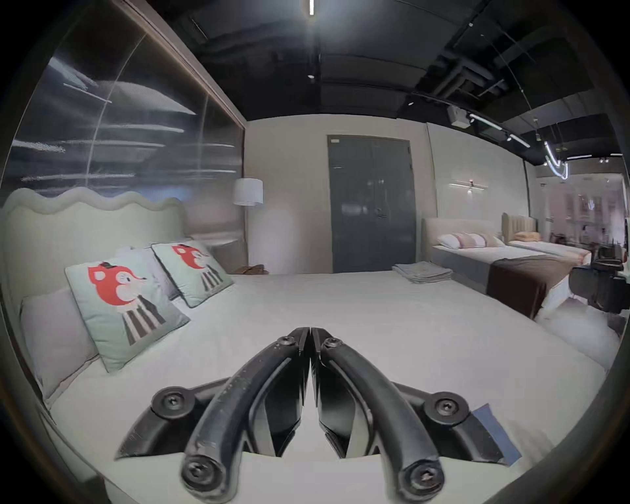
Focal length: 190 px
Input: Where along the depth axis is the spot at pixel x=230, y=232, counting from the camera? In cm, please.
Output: 232.9 cm.
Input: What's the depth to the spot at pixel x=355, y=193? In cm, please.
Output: 276.4 cm.
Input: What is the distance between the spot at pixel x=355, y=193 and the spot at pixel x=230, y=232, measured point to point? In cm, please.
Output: 192.7 cm.
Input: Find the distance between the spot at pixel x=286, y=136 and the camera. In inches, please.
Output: 104.4 in.
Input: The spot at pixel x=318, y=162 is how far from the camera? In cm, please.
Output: 270.7 cm.
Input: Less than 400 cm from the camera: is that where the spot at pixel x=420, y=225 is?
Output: Yes.
